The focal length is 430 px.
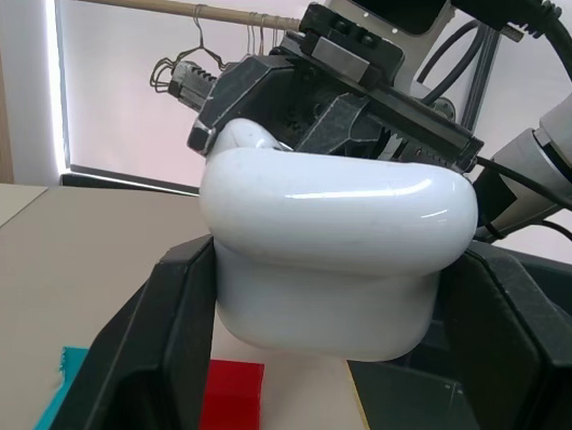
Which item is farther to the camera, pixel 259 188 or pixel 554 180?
pixel 554 180

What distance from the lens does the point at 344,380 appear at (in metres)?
0.347

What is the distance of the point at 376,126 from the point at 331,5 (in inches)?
2.06

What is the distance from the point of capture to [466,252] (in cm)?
8.6

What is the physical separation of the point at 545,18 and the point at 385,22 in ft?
0.168

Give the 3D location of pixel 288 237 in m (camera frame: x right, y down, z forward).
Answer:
(0.000, 0.004, 0.078)

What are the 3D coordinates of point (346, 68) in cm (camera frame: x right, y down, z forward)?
(2.2, -5.3, 15.4)

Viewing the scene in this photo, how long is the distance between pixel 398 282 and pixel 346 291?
1.1 cm

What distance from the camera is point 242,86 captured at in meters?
0.141

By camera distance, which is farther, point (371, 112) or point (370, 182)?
point (371, 112)

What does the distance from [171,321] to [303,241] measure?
0.090 feet

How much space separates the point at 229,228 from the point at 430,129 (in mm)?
97

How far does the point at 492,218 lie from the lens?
32.7 centimetres

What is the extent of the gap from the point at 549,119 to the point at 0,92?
1.101m

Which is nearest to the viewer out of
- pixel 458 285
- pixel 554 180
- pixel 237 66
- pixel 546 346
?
pixel 546 346

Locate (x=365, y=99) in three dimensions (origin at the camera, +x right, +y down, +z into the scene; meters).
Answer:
(0.028, -0.040, 0.150)

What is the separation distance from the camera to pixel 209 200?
0.267 feet

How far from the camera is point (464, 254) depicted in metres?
0.085

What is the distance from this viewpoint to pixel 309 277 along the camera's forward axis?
0.090 m

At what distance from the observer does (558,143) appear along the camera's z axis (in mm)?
285

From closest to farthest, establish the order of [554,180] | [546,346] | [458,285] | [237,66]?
[546,346], [458,285], [237,66], [554,180]

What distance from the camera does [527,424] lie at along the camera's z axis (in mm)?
64

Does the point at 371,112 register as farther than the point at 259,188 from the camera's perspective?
Yes
